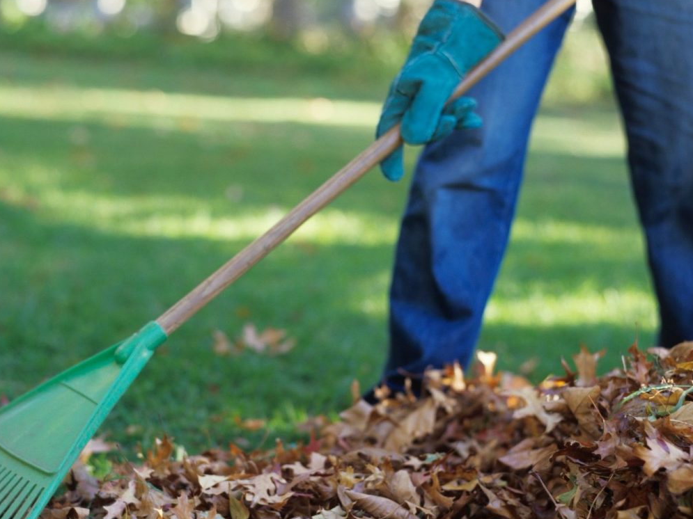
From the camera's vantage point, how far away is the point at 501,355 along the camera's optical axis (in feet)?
10.8

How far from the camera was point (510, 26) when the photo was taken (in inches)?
97.7

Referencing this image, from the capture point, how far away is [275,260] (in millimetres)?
4386

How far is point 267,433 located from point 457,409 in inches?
18.8

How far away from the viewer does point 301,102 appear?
39.4 feet

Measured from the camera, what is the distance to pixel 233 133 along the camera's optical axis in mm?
8364

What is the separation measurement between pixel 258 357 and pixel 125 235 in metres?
1.66

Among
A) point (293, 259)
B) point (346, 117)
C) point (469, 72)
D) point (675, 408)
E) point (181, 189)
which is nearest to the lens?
point (675, 408)

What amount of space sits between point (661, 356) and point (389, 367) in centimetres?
78

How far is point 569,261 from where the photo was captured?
4.59 meters

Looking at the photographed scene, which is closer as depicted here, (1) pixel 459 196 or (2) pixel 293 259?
(1) pixel 459 196

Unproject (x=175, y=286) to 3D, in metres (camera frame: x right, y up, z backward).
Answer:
(-0.67, -0.10, -3.82)

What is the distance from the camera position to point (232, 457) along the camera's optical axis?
2.34 meters

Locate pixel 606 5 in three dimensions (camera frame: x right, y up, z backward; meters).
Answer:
(0.68, 0.66, -2.62)

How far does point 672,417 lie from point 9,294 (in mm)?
2523

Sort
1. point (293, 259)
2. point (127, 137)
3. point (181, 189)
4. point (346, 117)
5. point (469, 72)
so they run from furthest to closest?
1. point (346, 117)
2. point (127, 137)
3. point (181, 189)
4. point (293, 259)
5. point (469, 72)

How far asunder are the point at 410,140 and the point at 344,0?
28947 millimetres

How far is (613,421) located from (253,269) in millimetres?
2471

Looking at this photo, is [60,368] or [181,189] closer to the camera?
[60,368]

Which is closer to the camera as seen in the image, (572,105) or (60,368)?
(60,368)

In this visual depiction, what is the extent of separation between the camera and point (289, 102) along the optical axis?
11.9m

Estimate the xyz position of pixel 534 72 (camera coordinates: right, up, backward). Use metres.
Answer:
(0.47, 0.47, -2.52)

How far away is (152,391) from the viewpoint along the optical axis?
9.33ft
